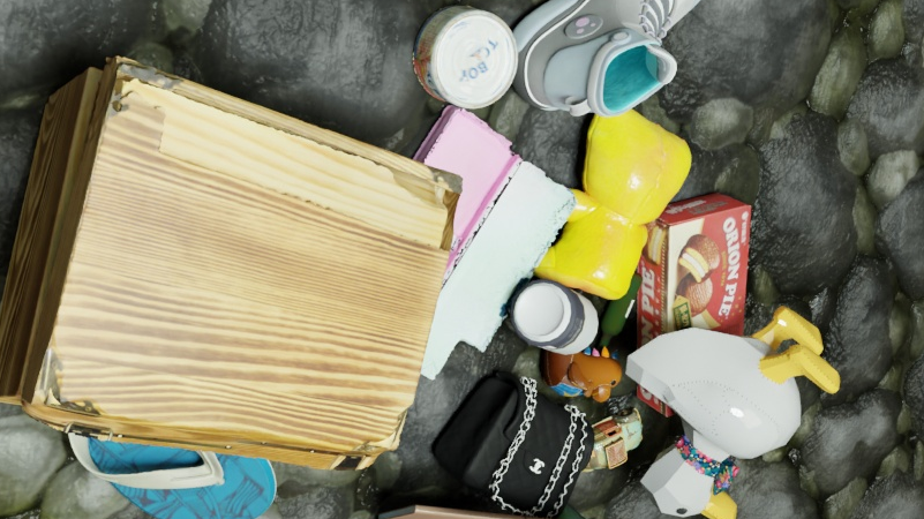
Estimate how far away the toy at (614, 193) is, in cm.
106.1
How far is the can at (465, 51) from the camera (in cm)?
93.2
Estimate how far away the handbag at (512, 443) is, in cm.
109.6
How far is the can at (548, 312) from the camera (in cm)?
104.7
